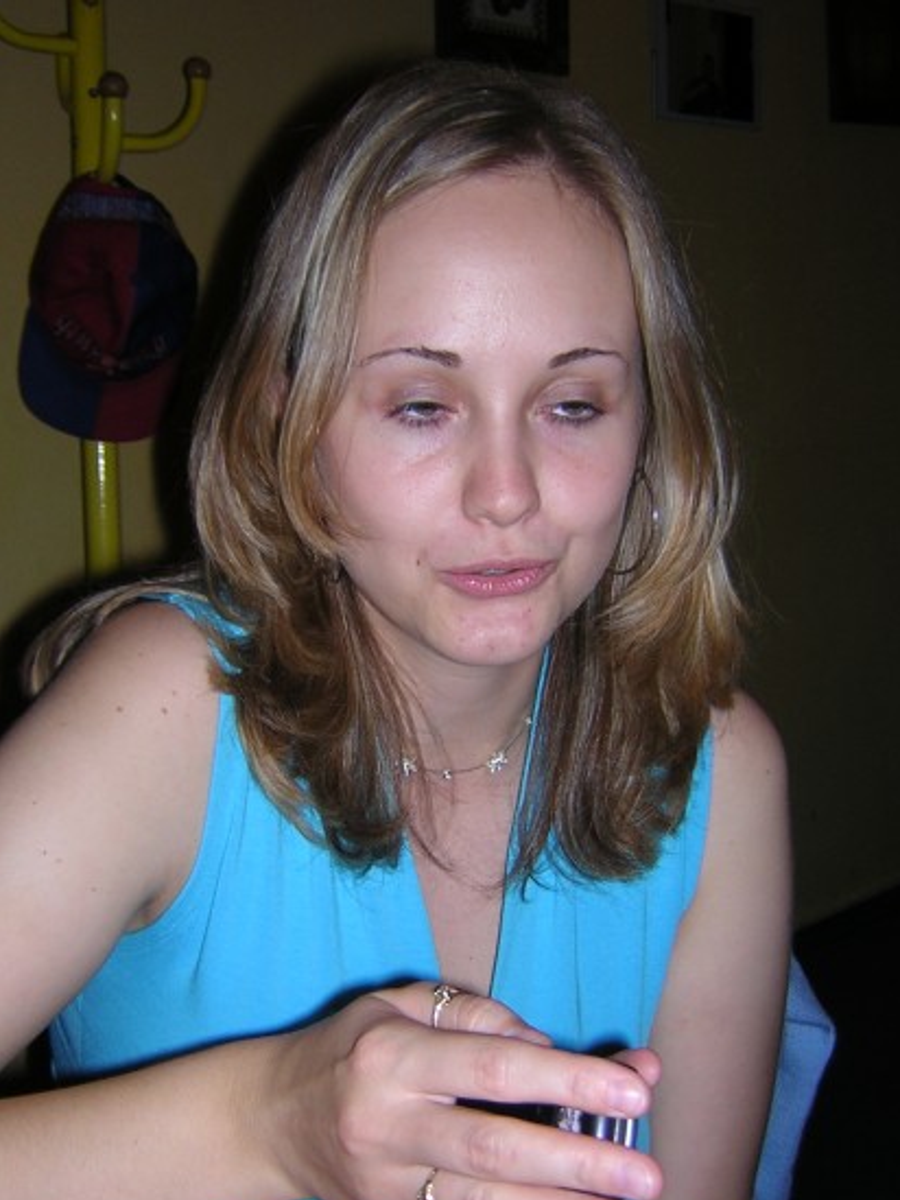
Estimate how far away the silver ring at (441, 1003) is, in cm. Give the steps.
Endpoints: (454, 986), (431, 1026)
Real size ≈ 1.5 cm
Apparent size = √((454 − 431)² + (1026 − 986)²) = 46 px
Focal length ≈ 1610 px
Distance = focal length × real size ÷ apparent size = 1610 × 1.5 ÷ 46 = 52.5 cm
